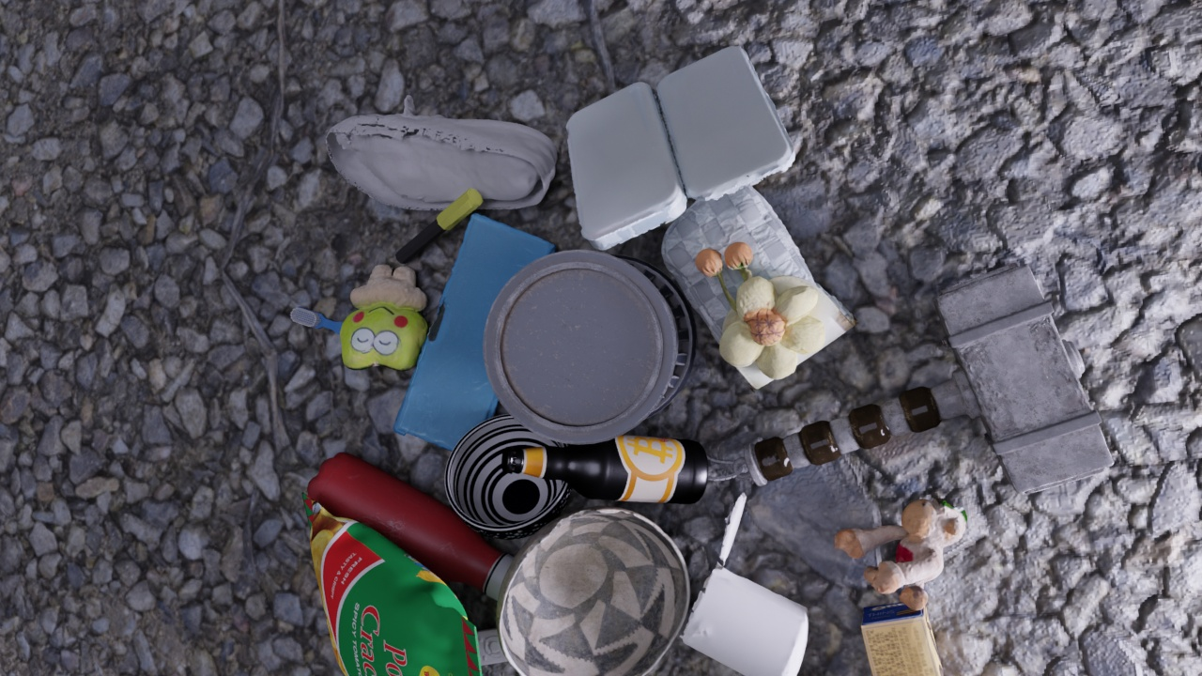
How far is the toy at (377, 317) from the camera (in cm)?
87.6
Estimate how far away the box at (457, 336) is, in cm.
86.3
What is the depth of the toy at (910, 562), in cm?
73.1
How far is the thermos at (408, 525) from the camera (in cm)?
84.9
